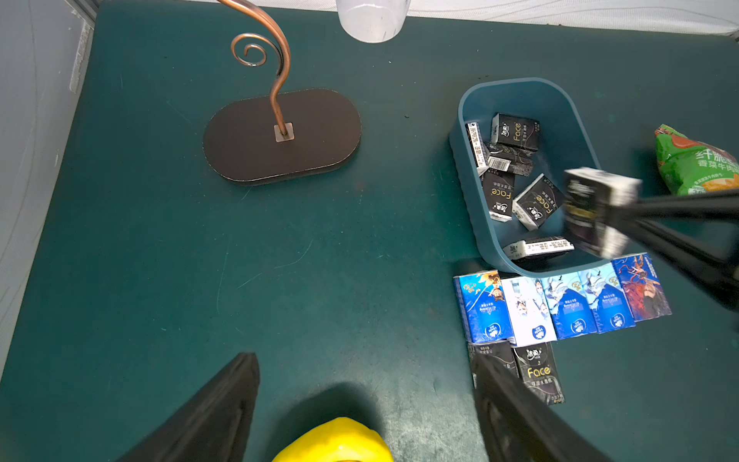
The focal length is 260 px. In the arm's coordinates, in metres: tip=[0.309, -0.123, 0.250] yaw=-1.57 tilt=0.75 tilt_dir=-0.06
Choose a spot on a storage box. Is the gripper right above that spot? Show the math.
Storage box: pixel (568, 116)
Where the gripper would land: (354, 323)
Offset right in the image ≈ 0.270 m
Offset up in the image ≈ 0.237 m
Image right, in the arm's axes = (cos(yaw), sin(yaw)) = (cos(-1.57), sin(-1.57)) = (0.001, -1.000)
Image up, in the arm's axes = (-sin(yaw), cos(yaw)) = (1.000, 0.001)
Move = offset right × image right + offset up × image up = 0.270 × (0.001, -1.000) + 0.237 × (1.000, 0.001) = (0.237, -0.270) m
New position = tip + move = (0.309, -0.123) + (0.237, -0.270) = (0.546, -0.393) m
Distance to move = √(0.237² + (-0.270)²) = 0.359 m
Lined up (within 0.02 m)? 0.359 ≥ 0.02, so no
